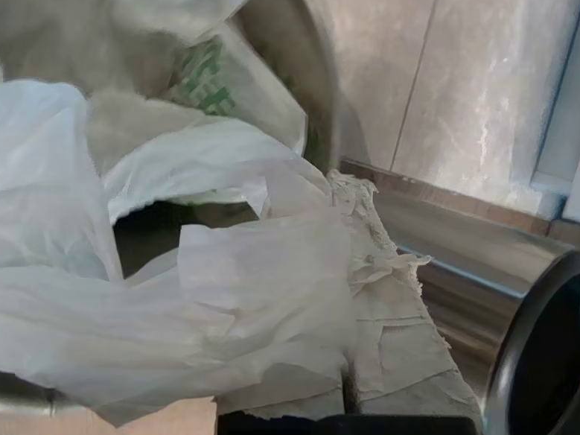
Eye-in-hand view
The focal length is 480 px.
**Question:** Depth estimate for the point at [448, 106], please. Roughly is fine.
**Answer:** 0.79 m.

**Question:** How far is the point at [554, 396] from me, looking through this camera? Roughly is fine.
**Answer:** 0.50 m.

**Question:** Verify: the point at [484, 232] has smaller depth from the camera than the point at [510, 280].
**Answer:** No.

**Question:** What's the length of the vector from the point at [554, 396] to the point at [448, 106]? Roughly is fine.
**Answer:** 0.47 m.

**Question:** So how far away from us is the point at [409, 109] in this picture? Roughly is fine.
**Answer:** 0.73 m.

